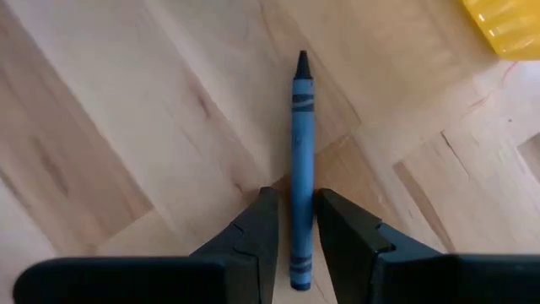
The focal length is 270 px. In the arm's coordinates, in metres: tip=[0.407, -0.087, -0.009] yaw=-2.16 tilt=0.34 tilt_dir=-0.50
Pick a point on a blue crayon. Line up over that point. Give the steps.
Blue crayon: pixel (301, 152)
Spot straight below the gripper: (301, 198)
Error right in the picture ≈ -0.001 m
Error up in the picture ≈ 0.019 m
Picture right, in the arm's axes = (cos(yaw), sin(yaw)) = (cos(-2.16), sin(-2.16)) = (-0.556, -0.831)
Picture up, in the arm's axes = (-sin(yaw), cos(yaw)) = (0.831, -0.556)
Move = error right × picture right + error up × picture up = -0.001 × (-0.556, -0.831) + 0.019 × (0.831, -0.556) = (0.016, -0.010) m
Target = tip + move = (0.407, -0.087) + (0.016, -0.010) = (0.423, -0.097) m
Distance to move = √(0.016² + (-0.010)²) = 0.019 m
Lined up already (within 0.02 m)? 0.019 < 0.02, so yes
